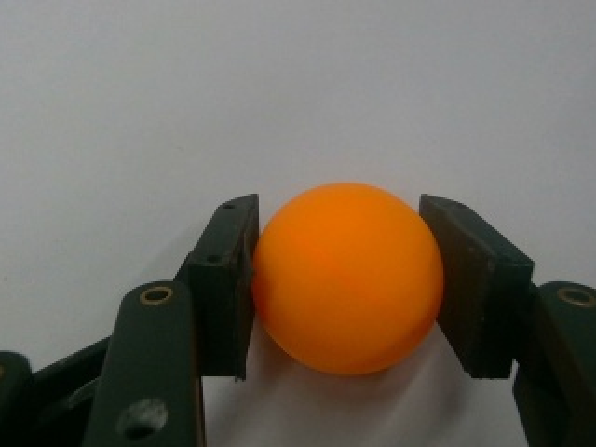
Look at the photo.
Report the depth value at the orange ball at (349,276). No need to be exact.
By my estimate, the orange ball at (349,276) is 66 millimetres from the camera.
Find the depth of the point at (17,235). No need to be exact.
Along the camera's viewing axis, the point at (17,235) is 115 millimetres out.
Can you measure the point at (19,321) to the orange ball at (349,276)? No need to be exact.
In the real scene, the point at (19,321) and the orange ball at (349,276) are separated by 89 millimetres, point to point.
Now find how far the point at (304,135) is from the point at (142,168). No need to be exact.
Measured in 3D, the distance from the point at (142,168) to the point at (304,135) is 53 millimetres.
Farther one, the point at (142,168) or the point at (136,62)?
Checking the point at (142,168) against the point at (136,62), the farther from the camera turns out to be the point at (136,62).
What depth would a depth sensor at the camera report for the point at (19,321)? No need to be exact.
The distance from the camera to the point at (19,321) is 103 millimetres.
